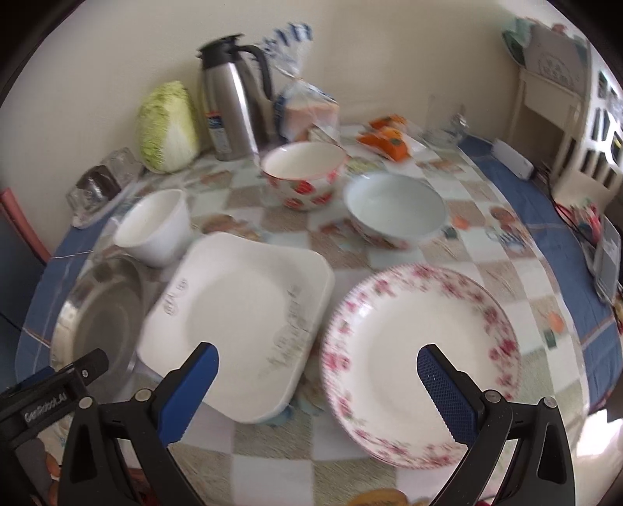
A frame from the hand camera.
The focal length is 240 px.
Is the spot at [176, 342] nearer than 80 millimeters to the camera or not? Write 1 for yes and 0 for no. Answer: 0
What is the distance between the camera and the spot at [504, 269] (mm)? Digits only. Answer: 233
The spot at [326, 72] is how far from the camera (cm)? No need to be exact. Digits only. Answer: 41
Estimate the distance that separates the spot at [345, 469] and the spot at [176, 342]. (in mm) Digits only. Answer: 193
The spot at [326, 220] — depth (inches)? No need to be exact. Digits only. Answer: 12
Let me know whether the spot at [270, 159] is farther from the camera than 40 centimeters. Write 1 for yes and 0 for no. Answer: 0
